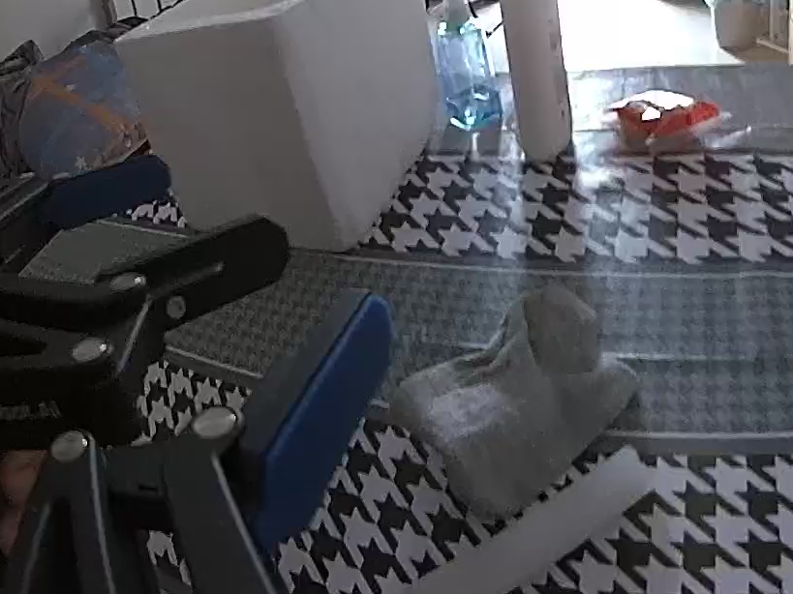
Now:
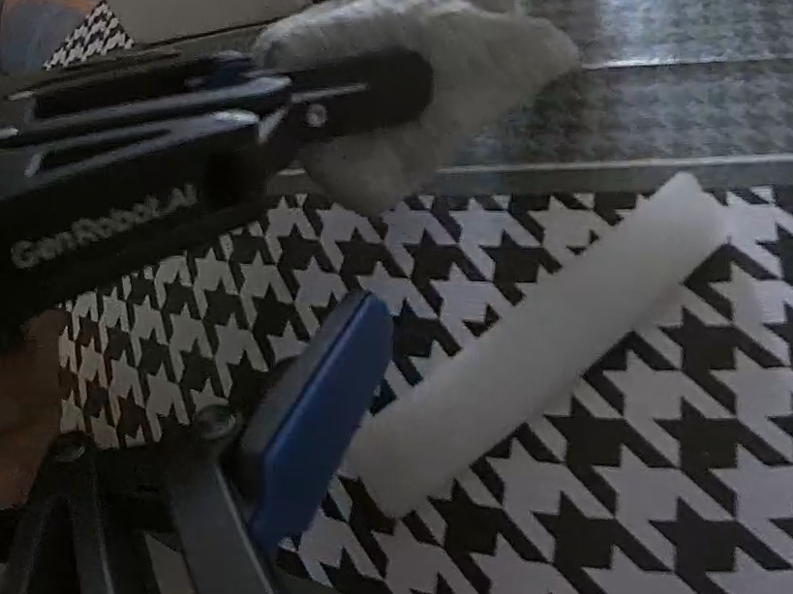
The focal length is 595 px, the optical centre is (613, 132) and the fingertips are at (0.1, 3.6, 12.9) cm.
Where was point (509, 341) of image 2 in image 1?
[512, 540]
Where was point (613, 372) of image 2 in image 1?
[574, 562]
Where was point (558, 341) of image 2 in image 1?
[543, 542]
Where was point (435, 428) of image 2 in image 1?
[462, 585]
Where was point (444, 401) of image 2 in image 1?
[469, 571]
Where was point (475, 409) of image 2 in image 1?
[489, 577]
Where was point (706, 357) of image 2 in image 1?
[631, 557]
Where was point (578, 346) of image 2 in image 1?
[555, 546]
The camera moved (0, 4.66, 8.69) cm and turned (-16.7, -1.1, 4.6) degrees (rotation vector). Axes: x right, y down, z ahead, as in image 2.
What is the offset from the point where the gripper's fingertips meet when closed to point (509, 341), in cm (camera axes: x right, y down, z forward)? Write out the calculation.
Match in image 1: (512, 540)
Lens distortion: too large to triangulate
Estimated depth ≈ 12.5 cm
Right of the camera ≈ -2.3 cm
Down from the camera ≈ 4.6 cm
From the fingertips = (right, down, depth) − fingertips = (-2.3, 4.6, 12.5) − (0.1, 3.6, 12.9) = (-2.4, 1.0, -0.4) cm
Would the fingertips close on that exact spot? maybe
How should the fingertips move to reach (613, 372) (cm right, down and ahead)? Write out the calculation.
Match in image 1: (574, 562)
Lens distortion: too large to triangulate
Estimated depth ≈ 12.4 cm
Right of the camera ≈ 0.0 cm
Down from the camera ≈ 5.3 cm
From the fingertips = (right, down, depth) − fingertips = (0.0, 5.3, 12.4) − (0.1, 3.6, 12.9) = (-0.1, 1.7, -0.5) cm
Would the fingertips close on that exact spot? maybe
